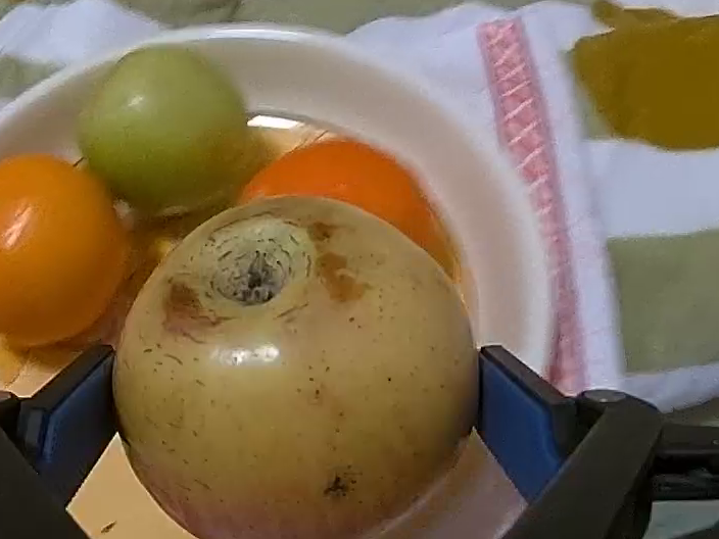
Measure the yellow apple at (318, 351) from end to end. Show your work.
True size ≈ 6.0 cm
Edges: (160, 506), (422, 250)
Apparent size = sqrt((422 - 160)^2 + (506 - 250)^2) = 366 px
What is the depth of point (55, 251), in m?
0.205
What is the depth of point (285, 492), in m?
0.105
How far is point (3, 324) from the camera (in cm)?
21.0
